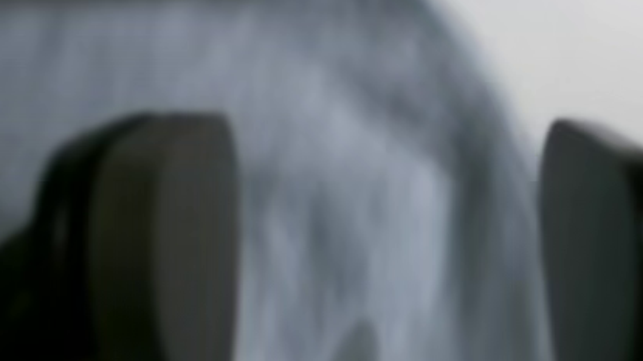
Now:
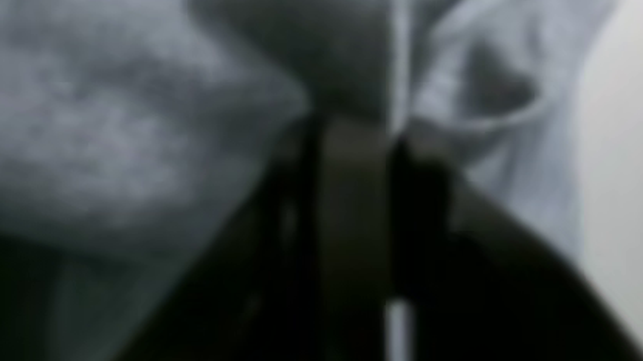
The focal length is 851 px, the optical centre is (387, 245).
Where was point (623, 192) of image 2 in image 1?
out of view
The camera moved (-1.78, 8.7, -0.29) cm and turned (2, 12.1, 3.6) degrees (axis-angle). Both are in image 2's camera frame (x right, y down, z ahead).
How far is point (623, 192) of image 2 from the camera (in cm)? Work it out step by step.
In image 1: out of view, so can't triangulate
Estimated depth ≈ 21.8 cm
